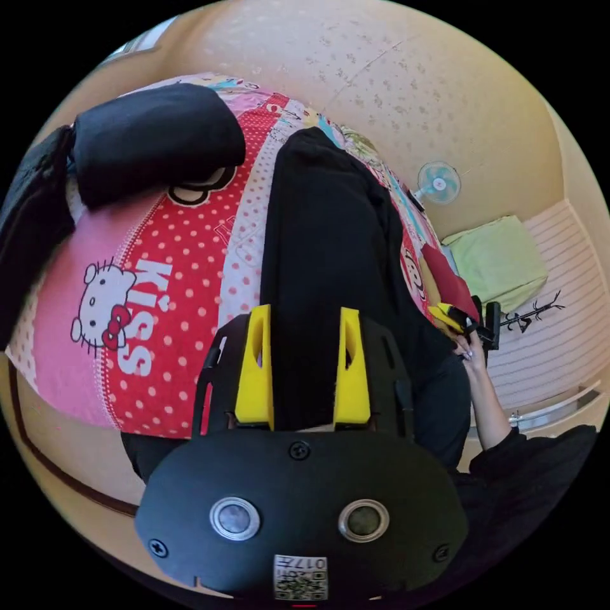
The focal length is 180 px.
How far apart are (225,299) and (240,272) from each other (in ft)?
0.164

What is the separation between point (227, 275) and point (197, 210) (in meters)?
0.137

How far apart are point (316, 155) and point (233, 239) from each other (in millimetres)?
424

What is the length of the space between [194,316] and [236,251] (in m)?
0.119

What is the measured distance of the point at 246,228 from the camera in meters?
0.283

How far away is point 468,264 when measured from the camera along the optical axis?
169.2 cm

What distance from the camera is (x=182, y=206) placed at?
8.84 inches

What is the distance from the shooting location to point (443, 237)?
6.257ft

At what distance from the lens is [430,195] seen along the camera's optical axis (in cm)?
120.8

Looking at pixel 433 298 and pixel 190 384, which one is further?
pixel 433 298

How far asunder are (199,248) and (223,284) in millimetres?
68

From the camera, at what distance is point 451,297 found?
0.611m

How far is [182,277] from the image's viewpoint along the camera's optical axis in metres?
0.196

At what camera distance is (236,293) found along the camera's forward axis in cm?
23.8

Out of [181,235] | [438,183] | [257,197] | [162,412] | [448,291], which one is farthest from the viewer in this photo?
[438,183]

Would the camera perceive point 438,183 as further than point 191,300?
Yes

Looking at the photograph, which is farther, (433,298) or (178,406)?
(433,298)

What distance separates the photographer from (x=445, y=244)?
193.4cm

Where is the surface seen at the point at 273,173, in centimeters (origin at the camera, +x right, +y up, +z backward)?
(-8.4, 32.3, -34.5)

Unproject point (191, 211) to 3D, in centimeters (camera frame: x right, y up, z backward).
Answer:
(-19.5, 16.6, -23.2)

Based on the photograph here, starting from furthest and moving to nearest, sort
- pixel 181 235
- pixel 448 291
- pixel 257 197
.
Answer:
pixel 448 291 > pixel 257 197 > pixel 181 235

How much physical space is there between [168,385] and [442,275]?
94.0 centimetres

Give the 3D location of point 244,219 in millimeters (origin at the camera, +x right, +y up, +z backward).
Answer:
(-116, 164, -285)
